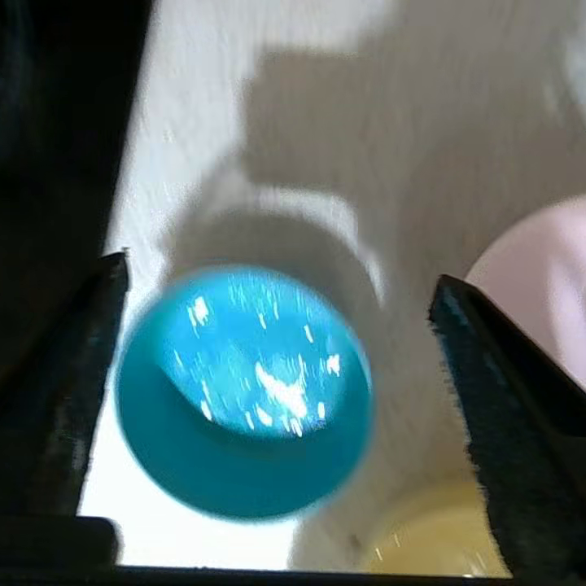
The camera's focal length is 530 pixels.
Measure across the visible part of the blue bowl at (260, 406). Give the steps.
True size ≈ 11.9 cm
Opposite edges: (141, 317), (350, 474)
Size in the image = √((350 − 141)² + (474 − 317)²) = 261 px
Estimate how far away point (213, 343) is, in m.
0.265
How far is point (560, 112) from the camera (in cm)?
23.5
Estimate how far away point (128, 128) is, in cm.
26.5
